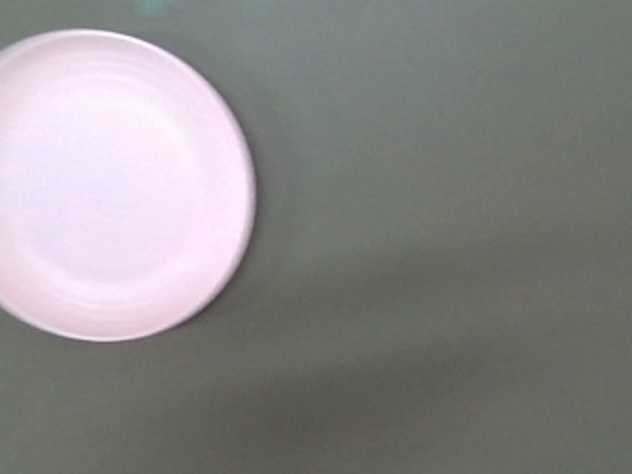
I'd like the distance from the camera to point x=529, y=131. 0.491 m.
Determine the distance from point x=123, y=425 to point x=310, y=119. 0.253 m.
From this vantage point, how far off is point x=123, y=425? 0.520 m.
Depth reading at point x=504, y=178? 0.496 m.
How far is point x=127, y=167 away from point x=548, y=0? 0.294 m.
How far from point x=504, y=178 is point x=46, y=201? 0.306 m.
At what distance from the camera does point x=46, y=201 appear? 0.489 m.
